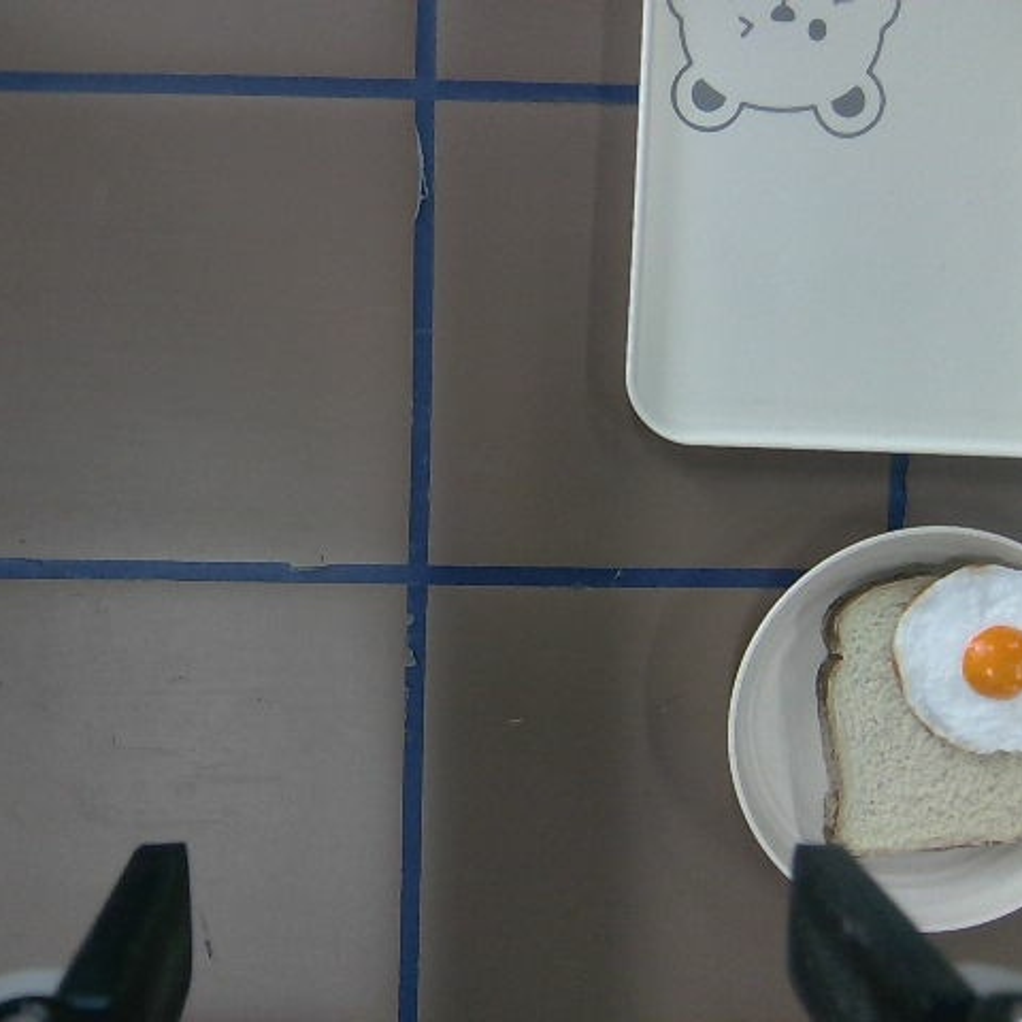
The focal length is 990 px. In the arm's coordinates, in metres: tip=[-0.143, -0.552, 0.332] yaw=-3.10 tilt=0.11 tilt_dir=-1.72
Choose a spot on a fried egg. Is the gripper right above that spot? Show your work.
Fried egg: pixel (988, 639)
Spot straight below the gripper: (423, 624)
Offset right in the image ≈ 0.269 m
Offset up in the image ≈ -0.008 m
Image right, in the arm's axes = (cos(yaw), sin(yaw)) = (cos(-3.10), sin(-3.10)) = (-0.999, -0.042)
Image up, in the arm's axes = (-sin(yaw), cos(yaw)) = (0.042, -0.999)
Move = offset right × image right + offset up × image up = 0.269 × (-0.999, -0.042) + (-0.008) × (0.042, -0.999) = (-0.269, -0.003) m
Target = tip + move = (-0.143, -0.552) + (-0.269, -0.003) = (-0.412, -0.555) m
Distance to move = √((-0.269)² + (-0.003)²) = 0.269 m
Lined up (within 0.02 m)? 0.269 ≥ 0.02, so no
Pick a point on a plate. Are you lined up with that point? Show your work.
Plate: pixel (957, 888)
Spot straight below the gripper: (423, 624)
Offset right in the image ≈ 0.263 m
Offset up in the image ≈ -0.135 m
Image right, in the arm's axes = (cos(yaw), sin(yaw)) = (cos(-3.10), sin(-3.10)) = (-0.999, -0.042)
Image up, in the arm's axes = (-sin(yaw), cos(yaw)) = (0.042, -0.999)
Move = offset right × image right + offset up × image up = 0.263 × (-0.999, -0.042) + (-0.135) × (0.042, -0.999) = (-0.268, 0.124) m
Target = tip + move = (-0.143, -0.552) + (-0.268, 0.124) = (-0.411, -0.428) m
Distance to move = √((-0.268)² + 0.124²) = 0.295 m
Lined up (within 0.02 m)? 0.295 ≥ 0.02, so no
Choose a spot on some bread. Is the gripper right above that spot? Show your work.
Bread: pixel (908, 793)
Spot straight below the gripper: (423, 624)
Offset right in the image ≈ 0.235 m
Offset up in the image ≈ -0.084 m
Image right, in the arm's axes = (cos(yaw), sin(yaw)) = (cos(-3.10), sin(-3.10)) = (-0.999, -0.042)
Image up, in the arm's axes = (-sin(yaw), cos(yaw)) = (0.042, -0.999)
Move = offset right × image right + offset up × image up = 0.235 × (-0.999, -0.042) + (-0.084) × (0.042, -0.999) = (-0.238, 0.074) m
Target = tip + move = (-0.143, -0.552) + (-0.238, 0.074) = (-0.381, -0.478) m
Distance to move = √((-0.238)² + 0.074²) = 0.249 m
Lined up (within 0.02 m)? 0.249 ≥ 0.02, so no
